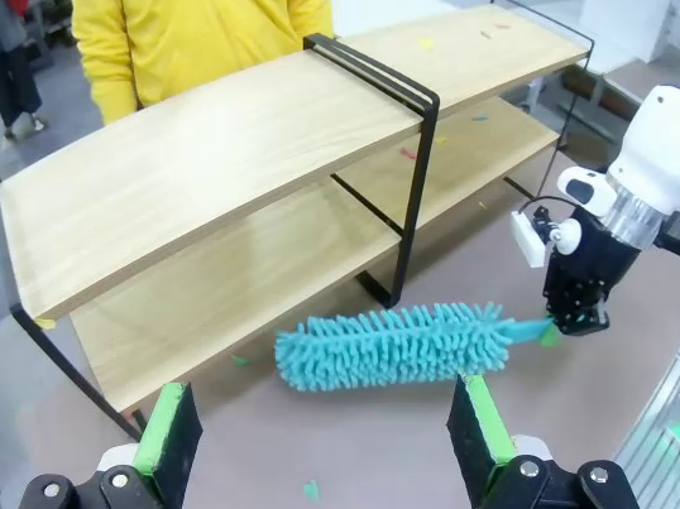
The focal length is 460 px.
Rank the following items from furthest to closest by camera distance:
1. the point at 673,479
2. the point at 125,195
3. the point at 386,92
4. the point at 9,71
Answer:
the point at 9,71 > the point at 673,479 > the point at 386,92 > the point at 125,195

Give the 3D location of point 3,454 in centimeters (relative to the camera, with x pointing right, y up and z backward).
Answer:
(-108.6, -64.3, -109.5)

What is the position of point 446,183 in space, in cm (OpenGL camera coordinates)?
(15.5, 10.2, -64.7)

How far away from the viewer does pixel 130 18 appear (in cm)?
59.3

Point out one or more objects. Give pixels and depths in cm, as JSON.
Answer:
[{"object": "duster", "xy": [392, 345], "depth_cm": 51.4}]

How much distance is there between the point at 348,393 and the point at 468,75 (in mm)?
443

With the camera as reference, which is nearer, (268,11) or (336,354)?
(336,354)

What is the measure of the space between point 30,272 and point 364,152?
1.022ft

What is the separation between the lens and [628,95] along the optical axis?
1176mm

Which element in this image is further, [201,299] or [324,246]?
[324,246]

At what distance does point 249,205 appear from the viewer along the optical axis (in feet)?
1.21

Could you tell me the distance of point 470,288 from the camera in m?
0.73

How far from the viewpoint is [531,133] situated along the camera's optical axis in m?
0.74

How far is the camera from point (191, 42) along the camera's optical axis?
0.64m

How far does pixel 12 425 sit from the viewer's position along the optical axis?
1161mm

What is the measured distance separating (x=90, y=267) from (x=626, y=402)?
73.6cm

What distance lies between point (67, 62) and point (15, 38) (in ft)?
4.02

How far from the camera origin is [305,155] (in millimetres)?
402
